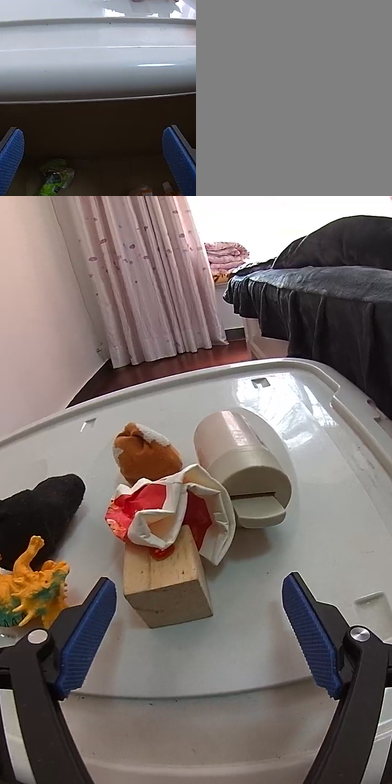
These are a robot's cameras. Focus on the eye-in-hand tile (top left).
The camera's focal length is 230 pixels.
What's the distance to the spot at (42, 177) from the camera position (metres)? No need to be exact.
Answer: 0.41
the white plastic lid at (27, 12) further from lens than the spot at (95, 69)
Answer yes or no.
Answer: yes
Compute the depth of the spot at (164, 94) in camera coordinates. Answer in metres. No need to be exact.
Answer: 0.18
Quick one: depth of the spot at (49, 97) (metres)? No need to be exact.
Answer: 0.17
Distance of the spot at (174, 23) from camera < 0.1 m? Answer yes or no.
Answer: no
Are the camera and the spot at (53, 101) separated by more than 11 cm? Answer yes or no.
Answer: yes
